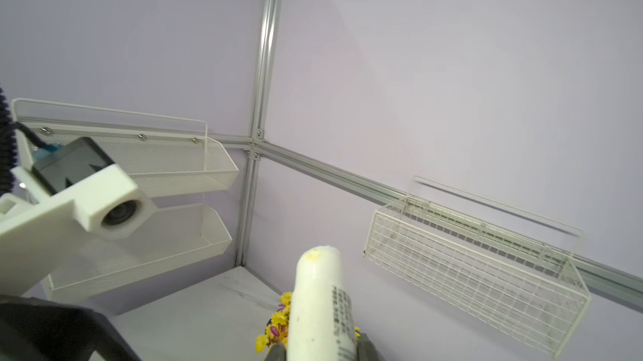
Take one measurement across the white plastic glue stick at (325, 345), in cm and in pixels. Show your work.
Real size: about 2.2 cm
Edge pixels: (287, 345), (355, 345)
Size in the image = 355 - 287 = 68 px
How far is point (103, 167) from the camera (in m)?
0.14
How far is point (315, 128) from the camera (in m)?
0.67
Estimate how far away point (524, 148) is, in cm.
41.8
